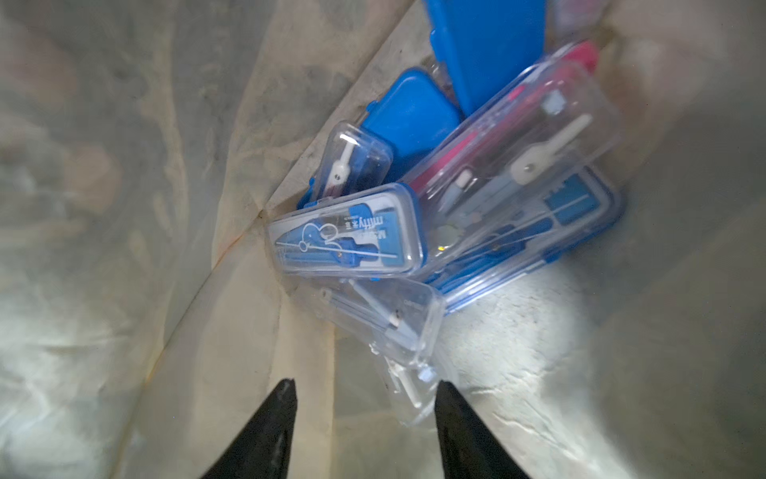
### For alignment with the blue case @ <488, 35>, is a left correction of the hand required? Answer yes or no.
No.

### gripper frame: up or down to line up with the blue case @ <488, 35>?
Up.

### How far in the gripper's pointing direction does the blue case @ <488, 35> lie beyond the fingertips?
About 9.2 centimetres.

